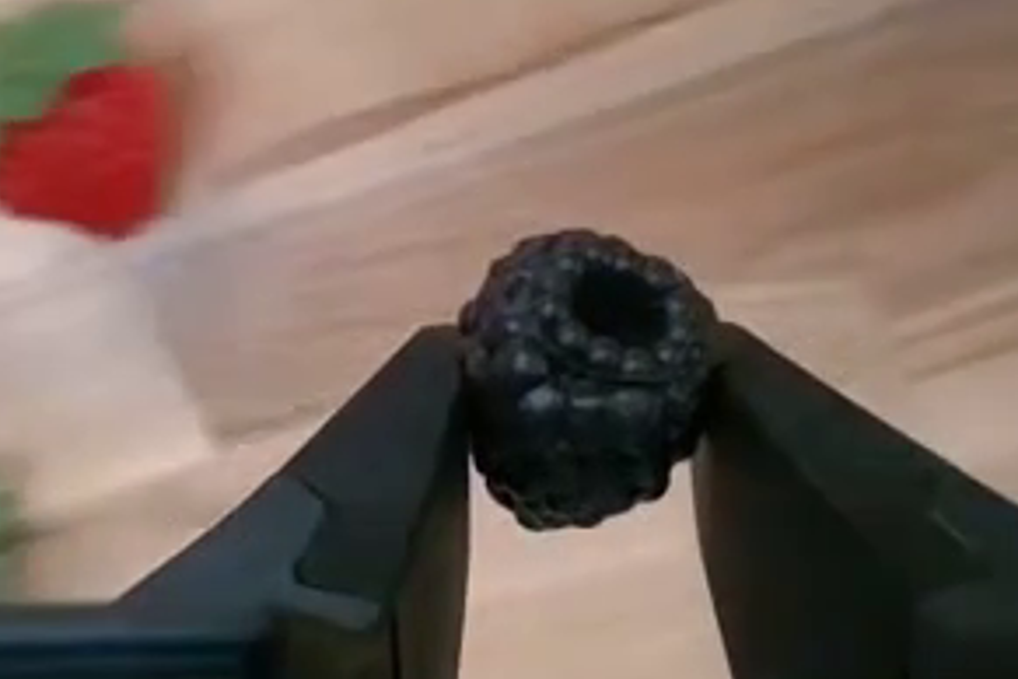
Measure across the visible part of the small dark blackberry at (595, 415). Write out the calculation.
Real size ≈ 2.6 cm
Endpoints: (582, 228), (603, 521)
Apparent size = √((603 − 582)² + (521 − 228)²) = 294 px
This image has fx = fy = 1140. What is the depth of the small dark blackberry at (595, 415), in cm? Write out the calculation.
Depth = focal length × real size / apparent size = 1140 × 2.6 / 294 = 10.1 cm
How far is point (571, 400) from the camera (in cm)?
9.5
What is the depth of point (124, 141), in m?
0.176
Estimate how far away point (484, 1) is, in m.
0.183
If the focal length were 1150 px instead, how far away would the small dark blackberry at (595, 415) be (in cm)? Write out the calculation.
Depth = focal length × real size / apparent size = 1150 × 2.6 / 294 = 10.2 cm
